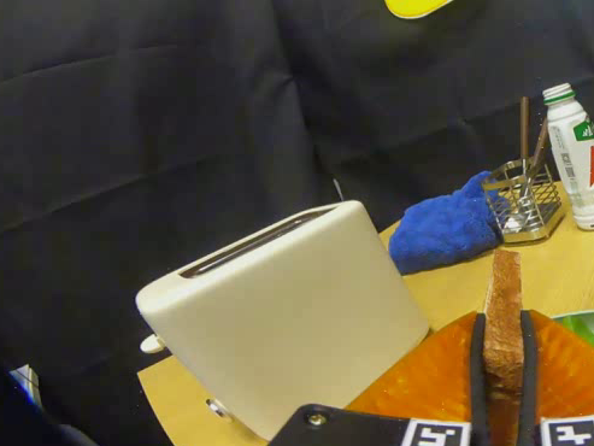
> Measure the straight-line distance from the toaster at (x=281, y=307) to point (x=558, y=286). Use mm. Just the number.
263
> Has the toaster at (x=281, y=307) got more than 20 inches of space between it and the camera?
no
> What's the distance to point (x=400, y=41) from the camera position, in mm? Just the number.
781
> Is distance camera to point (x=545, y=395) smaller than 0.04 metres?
no
